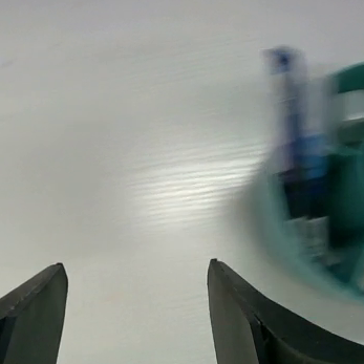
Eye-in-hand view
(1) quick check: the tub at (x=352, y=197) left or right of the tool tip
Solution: Pretty sure it's right.
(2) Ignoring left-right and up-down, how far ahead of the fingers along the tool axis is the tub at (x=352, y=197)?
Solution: About 7.8 centimeters.
